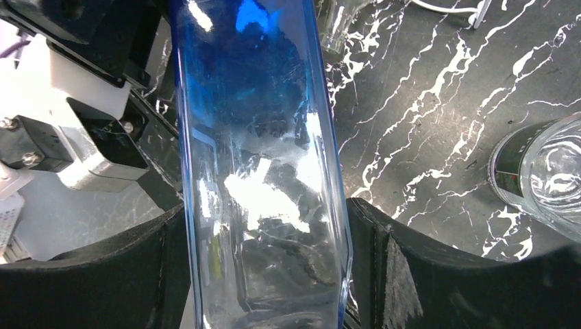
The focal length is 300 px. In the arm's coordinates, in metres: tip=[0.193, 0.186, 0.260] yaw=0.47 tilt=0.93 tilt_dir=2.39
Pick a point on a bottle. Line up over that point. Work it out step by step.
Bottle: pixel (269, 238)
Spot straight below the gripper: (275, 202)
Error right in the picture: about 0.020 m (as if seen from straight overhead; perspective puts the point's pixel left of the landing spot)
Error up in the picture: about -0.005 m
Picture right, in the arm's axes = (cos(yaw), sin(yaw)) = (cos(0.47), sin(0.47)) = (0.892, 0.453)
Picture up, in the arm's axes = (-sin(yaw), cos(yaw)) = (-0.453, 0.892)
Move = error right * picture right + error up * picture up = 0.020 * (0.892, 0.453) + (-0.005) * (-0.453, 0.892) = (0.020, 0.005) m
Goal = tip + move = (0.193, 0.186) + (0.020, 0.005) = (0.213, 0.191) m
Distance to move = sqrt(0.020^2 + 0.005^2) = 0.021 m
Already lined up (within 0.02 m)? 0.021 >= 0.02, so no
